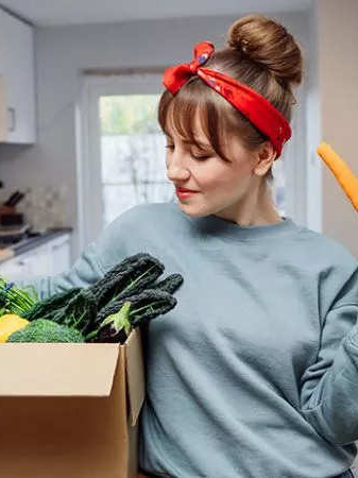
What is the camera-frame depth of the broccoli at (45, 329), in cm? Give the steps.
Opposite edges: (8, 337), (84, 337)
Real size across the view ≈ 9.4 cm
Size in the image = 84 − 8 = 76 px
Focal length ≈ 820 px
Depth = focal length × real size / size in the image = 820 × 9.4 / 76 = 101.4 cm
